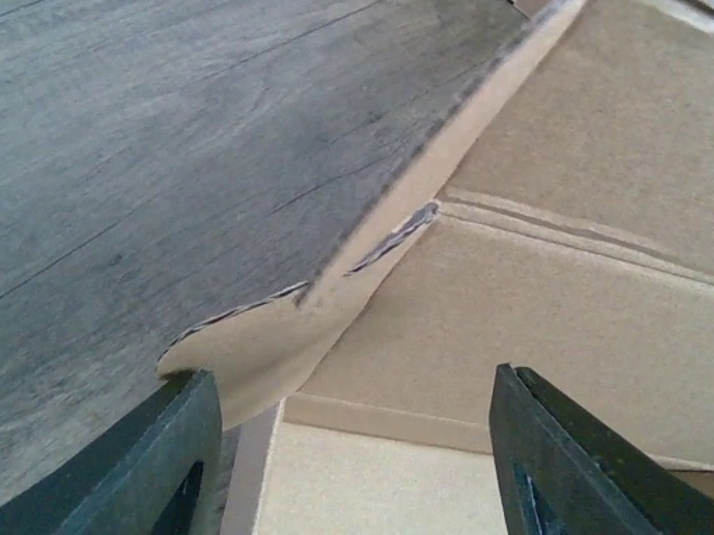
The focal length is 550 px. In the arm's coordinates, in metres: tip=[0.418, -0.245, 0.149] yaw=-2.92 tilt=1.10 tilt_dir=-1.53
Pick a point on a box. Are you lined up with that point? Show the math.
Box: at (594, 213)
Where the gripper would land, going straight down: (247, 499)
Error right in the image ≈ 0.036 m
Error up in the image ≈ 0.029 m
Image right, in the arm's axes = (cos(yaw), sin(yaw)) = (cos(-2.92), sin(-2.92)) = (-0.976, -0.220)
Image up, in the arm's axes = (-sin(yaw), cos(yaw)) = (0.220, -0.976)
Move = error right × image right + error up × image up = 0.036 × (-0.976, -0.220) + 0.029 × (0.220, -0.976) = (-0.029, -0.036) m
New position = tip + move = (0.418, -0.245) + (-0.029, -0.036) = (0.389, -0.281) m
Length of the move = √((-0.029)² + (-0.036)²) = 0.046 m
Lined up (within 0.02 m)? 0.046 ≥ 0.02, so no
